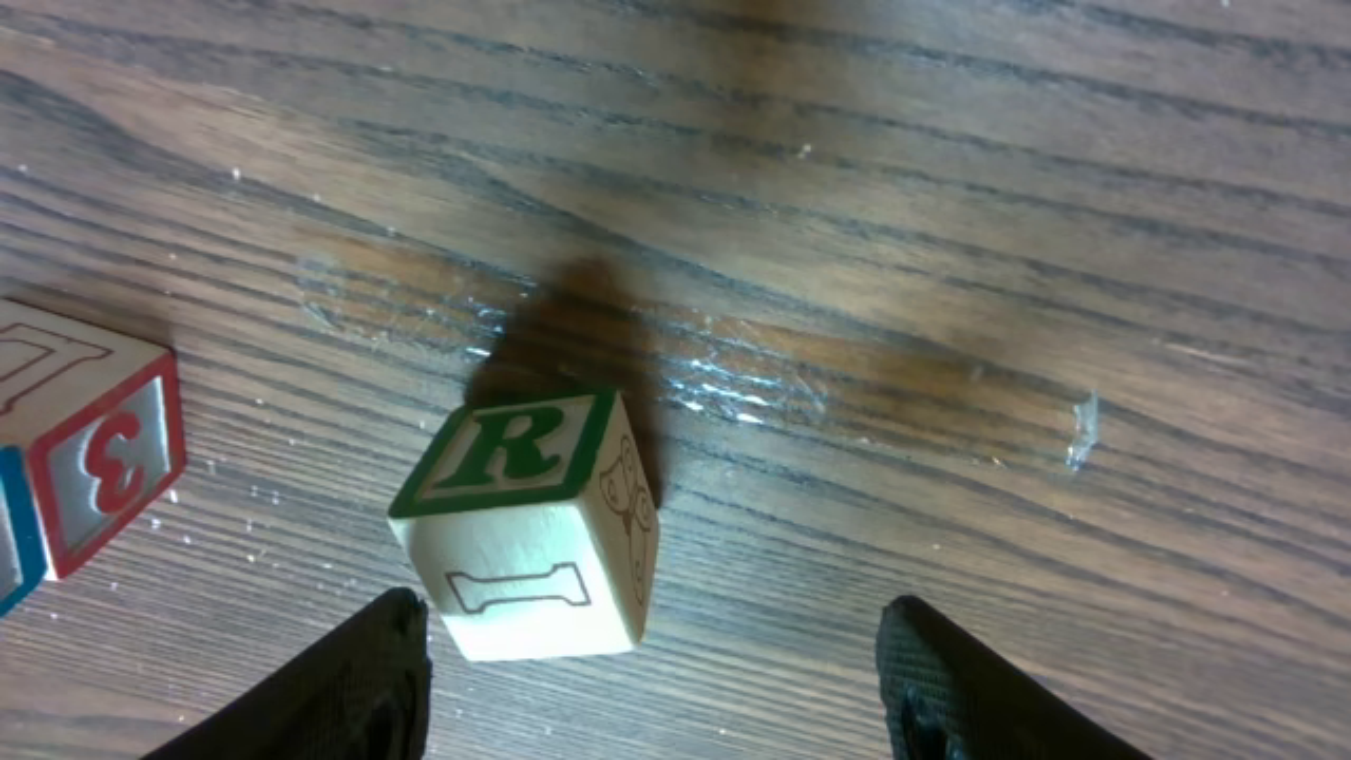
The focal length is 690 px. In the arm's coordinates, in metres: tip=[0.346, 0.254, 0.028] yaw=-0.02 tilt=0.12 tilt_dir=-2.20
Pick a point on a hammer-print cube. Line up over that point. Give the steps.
Hammer-print cube: at (522, 514)
Where the gripper would land: (682, 481)
Offset right in the picture ≈ -0.019 m
Offset up in the picture ≈ 0.018 m, ignoring height (the point only appears below the landing spot because of the viewpoint)
Picture right, in the arm's axes = (cos(yaw), sin(yaw)) = (cos(-0.02), sin(-0.02)) = (1.000, -0.020)
Picture up, in the arm's axes = (-sin(yaw), cos(yaw)) = (0.020, 1.000)
Move = offset right × picture right + offset up × picture up = -0.019 × (1.000, -0.020) + 0.018 × (0.020, 1.000) = (-0.019, 0.018) m
Goal = tip + move = (0.346, 0.254) + (-0.019, 0.018) = (0.327, 0.272) m
Distance to move = √((-0.019)² + 0.018²) = 0.026 m
Lined up before the move (within 0.02 m)? 0.026 ≥ 0.02, so no
